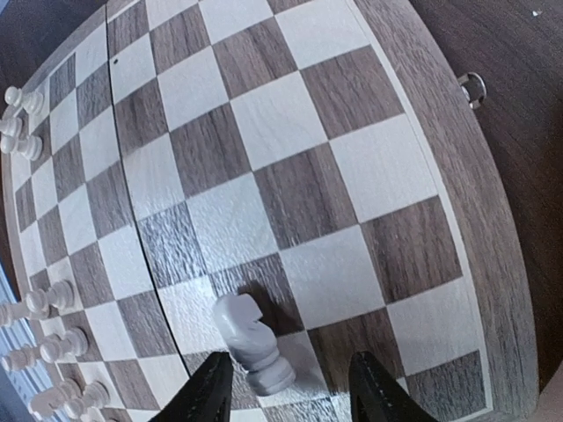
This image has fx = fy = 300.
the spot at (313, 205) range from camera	103 mm
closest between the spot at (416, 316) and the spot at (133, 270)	The spot at (416, 316)
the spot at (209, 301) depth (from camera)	111 mm
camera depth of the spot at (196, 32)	116 mm
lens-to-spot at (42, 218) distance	141 mm
